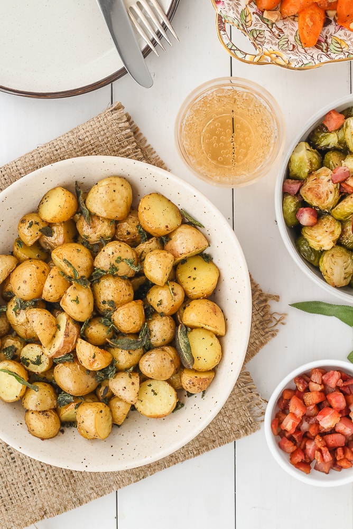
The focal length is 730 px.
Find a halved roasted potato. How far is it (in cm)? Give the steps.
Location: (63, 337)
Edges: (53, 357), (71, 318)
Apparent size = √((71 − 53)² + (357 − 318)²) = 43 px
True size ≈ 3.5 cm
Distance from the camera = focal length × true size / apparent size = 730 × 3.5 / 43 = 59.4 cm
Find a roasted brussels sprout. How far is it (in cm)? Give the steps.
Location: (321, 190)
Edges: (314, 172), (328, 210)
Apparent size = √((328 − 314)² + (210 − 172)²) = 40 px
True size ≈ 3.4 cm
Distance from the camera = focal length × true size / apparent size = 730 × 3.4 / 40 = 62.0 cm
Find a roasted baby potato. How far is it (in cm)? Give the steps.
Location: (110, 198)
Edges: (86, 207), (131, 190)
Apparent size = √((131 − 86)² + (207 − 190)²) = 48 px
True size ≈ 3.9 cm
Distance from the camera = focal length × true size / apparent size = 730 × 3.9 / 48 = 59.3 cm
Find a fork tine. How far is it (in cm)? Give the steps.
Location: (146, 24)
Edges: (132, 5), (165, 50)
Apparent size = √((165 − 132)² + (50 − 5)²) = 56 px
True size ≈ 4.7 cm
Distance from the camera = focal length × true size / apparent size = 730 × 4.7 / 56 = 61.3 cm
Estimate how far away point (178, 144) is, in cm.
66.7
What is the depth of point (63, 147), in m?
0.642
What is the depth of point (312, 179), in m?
0.609
